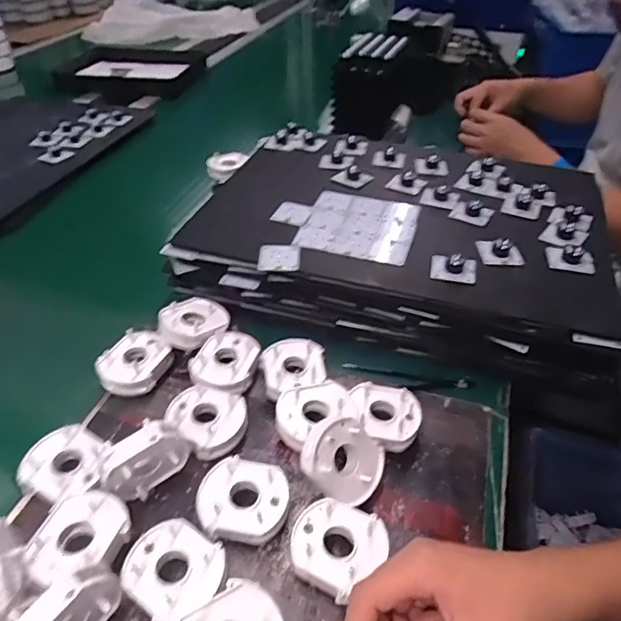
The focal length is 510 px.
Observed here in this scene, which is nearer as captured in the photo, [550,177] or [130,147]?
[550,177]

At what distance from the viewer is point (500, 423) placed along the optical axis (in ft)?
1.608

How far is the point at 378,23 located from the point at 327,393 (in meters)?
1.258

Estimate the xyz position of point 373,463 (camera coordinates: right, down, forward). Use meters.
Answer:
(0.053, 0.128, 0.424)

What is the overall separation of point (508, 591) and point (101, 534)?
28.1 centimetres

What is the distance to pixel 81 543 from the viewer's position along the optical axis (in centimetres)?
38.1

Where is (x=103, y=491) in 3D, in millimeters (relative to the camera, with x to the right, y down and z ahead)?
(-164, 143, 400)

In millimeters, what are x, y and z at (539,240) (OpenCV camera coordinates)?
(267, -82, 590)

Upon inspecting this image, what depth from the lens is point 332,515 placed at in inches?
15.31

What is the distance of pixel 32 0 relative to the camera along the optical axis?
1.680m

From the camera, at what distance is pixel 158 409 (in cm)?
49.6

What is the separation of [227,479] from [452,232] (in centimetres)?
38.4

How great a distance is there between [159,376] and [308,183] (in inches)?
13.27

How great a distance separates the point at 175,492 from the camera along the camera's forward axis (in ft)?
1.427

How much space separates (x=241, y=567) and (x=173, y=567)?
2.03 inches

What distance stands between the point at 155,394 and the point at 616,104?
89.2 centimetres

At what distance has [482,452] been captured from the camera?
0.467 m

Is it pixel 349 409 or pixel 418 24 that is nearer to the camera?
pixel 349 409

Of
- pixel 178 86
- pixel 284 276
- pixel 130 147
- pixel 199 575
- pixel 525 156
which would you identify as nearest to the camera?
pixel 199 575

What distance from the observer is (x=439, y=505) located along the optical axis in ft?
1.396

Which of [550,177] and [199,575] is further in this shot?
[550,177]

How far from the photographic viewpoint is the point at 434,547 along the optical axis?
0.321 meters

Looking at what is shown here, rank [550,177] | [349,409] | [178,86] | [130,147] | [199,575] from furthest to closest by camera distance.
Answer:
[178,86] > [130,147] > [550,177] > [349,409] > [199,575]
